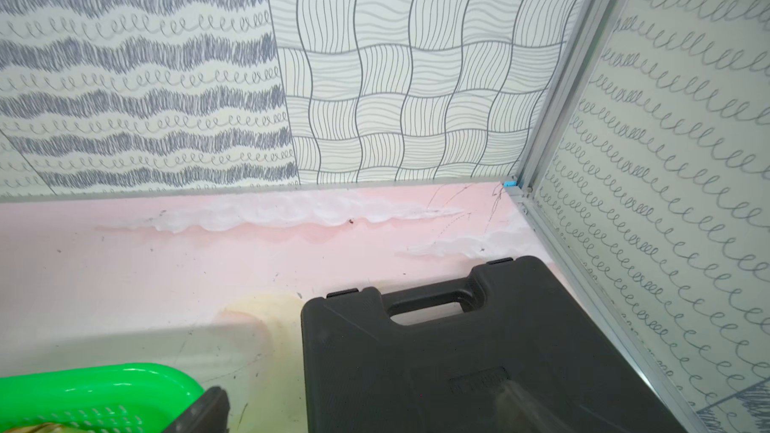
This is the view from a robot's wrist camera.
Q1. Please report the left/right offset of the basket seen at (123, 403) from the gripper. [inches] Use signs: + is right.
A1. -5.6

Q2. By how much should the gripper move forward to bring its tips level with the basket (inches)?
A2. 1.9

Q3. In the wrist camera's image, what's the vertical gap between the basket and the gripper's pointing direction (inches)? Count down as positive.
A3. +2.9

